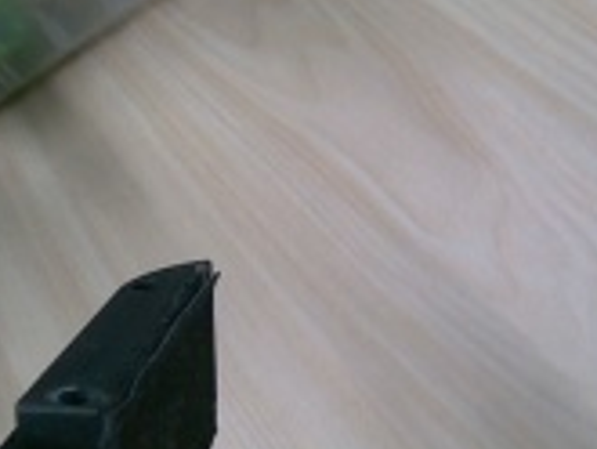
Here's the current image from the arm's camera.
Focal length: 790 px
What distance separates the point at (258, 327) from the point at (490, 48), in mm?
Around 118 millimeters
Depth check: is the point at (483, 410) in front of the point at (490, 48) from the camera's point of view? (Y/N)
Y
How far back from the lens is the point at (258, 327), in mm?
Around 230 millimeters
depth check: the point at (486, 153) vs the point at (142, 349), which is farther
The point at (486, 153)
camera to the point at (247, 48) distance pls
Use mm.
Around 299 millimeters
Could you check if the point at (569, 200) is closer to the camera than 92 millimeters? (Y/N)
N
